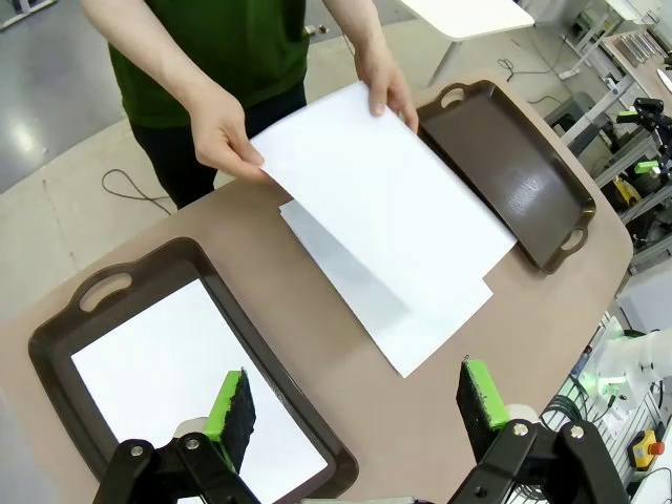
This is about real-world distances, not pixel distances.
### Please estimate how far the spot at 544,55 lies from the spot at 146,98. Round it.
330 centimeters

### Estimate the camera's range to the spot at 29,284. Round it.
119 centimeters

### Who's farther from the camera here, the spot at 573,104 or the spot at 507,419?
the spot at 573,104

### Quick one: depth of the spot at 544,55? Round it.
260 centimeters

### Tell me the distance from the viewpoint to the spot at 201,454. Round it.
9 centimeters

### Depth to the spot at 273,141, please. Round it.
41 centimeters

